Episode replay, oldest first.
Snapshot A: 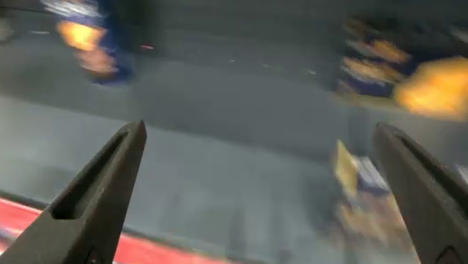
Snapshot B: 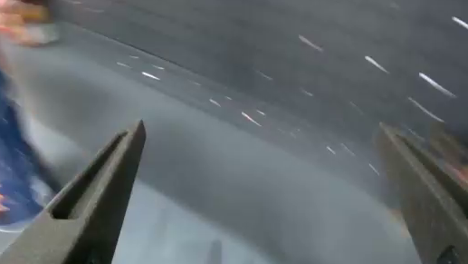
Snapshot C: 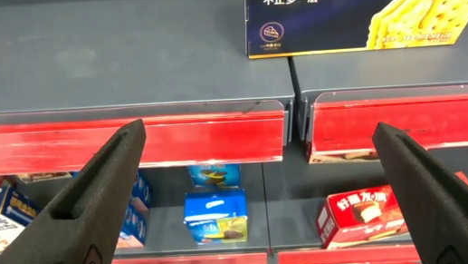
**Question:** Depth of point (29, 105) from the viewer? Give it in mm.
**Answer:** 214 millimetres

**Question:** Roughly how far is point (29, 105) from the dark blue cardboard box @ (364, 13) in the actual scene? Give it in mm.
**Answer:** 243 millimetres

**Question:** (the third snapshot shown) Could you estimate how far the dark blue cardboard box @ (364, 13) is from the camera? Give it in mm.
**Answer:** 199 millimetres

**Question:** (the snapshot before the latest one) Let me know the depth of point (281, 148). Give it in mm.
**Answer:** 402 millimetres

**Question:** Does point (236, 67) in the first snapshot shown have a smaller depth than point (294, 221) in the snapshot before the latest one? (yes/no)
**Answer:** no

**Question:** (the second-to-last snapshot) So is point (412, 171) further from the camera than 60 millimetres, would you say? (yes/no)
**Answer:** yes

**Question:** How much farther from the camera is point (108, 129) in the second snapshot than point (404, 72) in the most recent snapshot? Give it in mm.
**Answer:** 198 millimetres

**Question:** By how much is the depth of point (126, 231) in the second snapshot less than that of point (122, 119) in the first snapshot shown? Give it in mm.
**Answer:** 117 millimetres

